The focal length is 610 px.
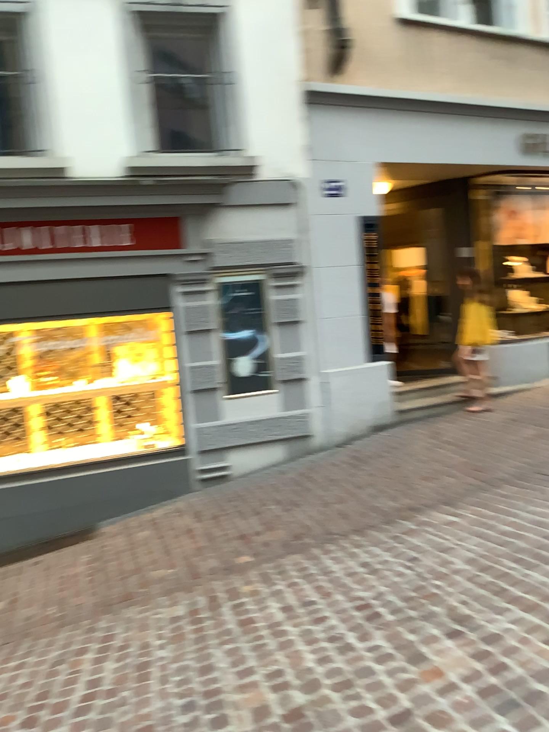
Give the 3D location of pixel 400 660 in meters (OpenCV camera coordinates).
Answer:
(0.52, 1.24, 2.50)

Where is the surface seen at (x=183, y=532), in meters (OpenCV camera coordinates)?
(-0.65, 1.25, 4.37)

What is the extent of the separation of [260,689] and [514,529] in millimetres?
1762

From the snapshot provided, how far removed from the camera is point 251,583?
138 inches

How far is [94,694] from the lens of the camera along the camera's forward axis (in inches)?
107

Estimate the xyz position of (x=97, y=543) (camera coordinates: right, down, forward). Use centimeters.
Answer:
(-129, 136, 446)

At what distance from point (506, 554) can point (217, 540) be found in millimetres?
1900

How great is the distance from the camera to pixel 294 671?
8.40ft

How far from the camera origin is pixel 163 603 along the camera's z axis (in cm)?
353

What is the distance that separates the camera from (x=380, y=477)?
4762 millimetres

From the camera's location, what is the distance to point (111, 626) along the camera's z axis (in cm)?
340

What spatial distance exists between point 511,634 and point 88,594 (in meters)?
2.56

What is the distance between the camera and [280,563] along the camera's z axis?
12.2ft

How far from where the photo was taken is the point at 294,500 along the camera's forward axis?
15.2ft

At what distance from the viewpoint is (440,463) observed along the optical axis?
4918mm
